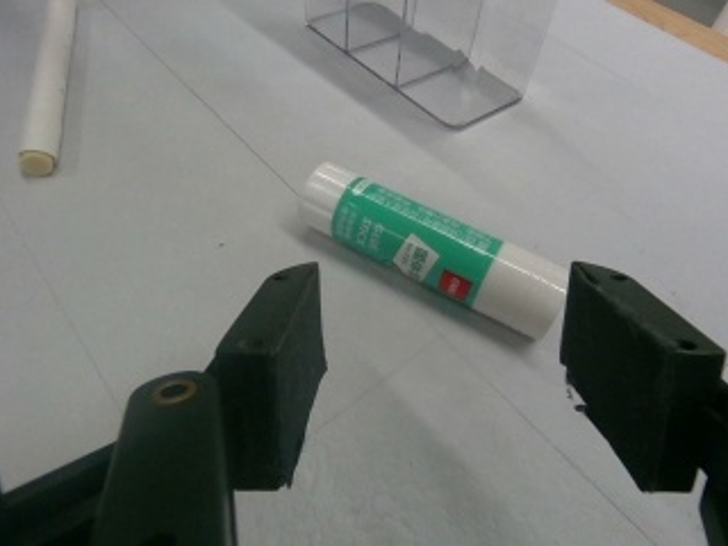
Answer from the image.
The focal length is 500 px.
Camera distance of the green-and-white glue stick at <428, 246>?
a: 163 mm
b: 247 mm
a: 163 mm
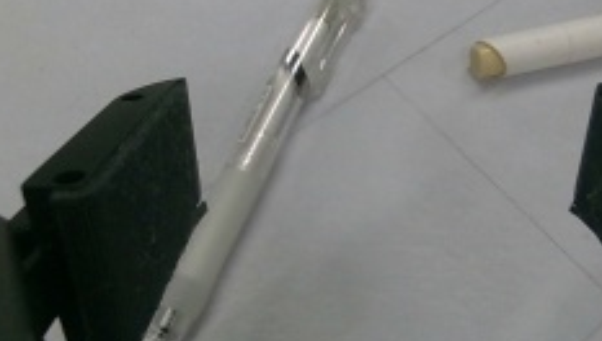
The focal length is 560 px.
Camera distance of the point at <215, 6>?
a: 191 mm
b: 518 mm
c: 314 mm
a: 191 mm
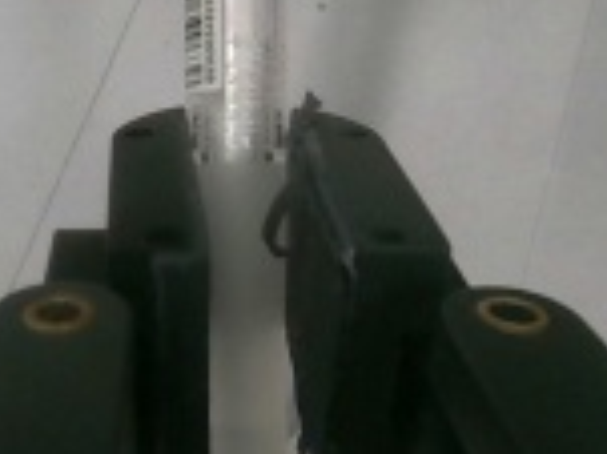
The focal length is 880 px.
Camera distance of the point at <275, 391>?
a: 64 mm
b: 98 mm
b: 98 mm
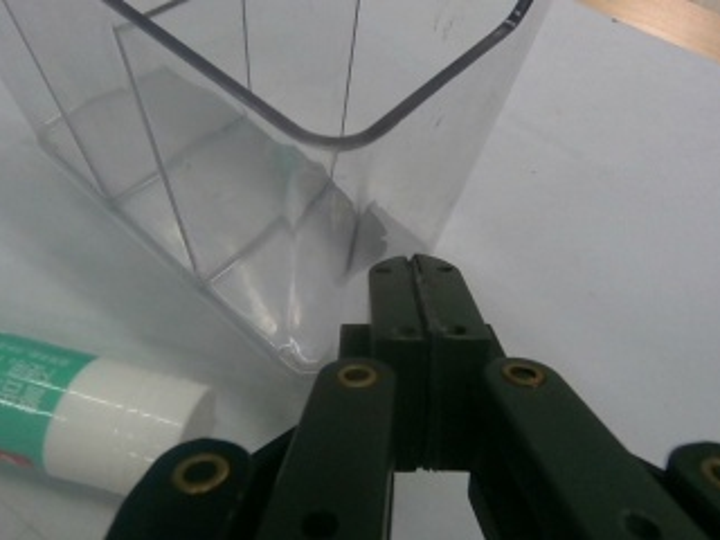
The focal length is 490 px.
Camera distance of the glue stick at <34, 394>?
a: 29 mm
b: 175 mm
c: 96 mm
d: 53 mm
c: 96 mm
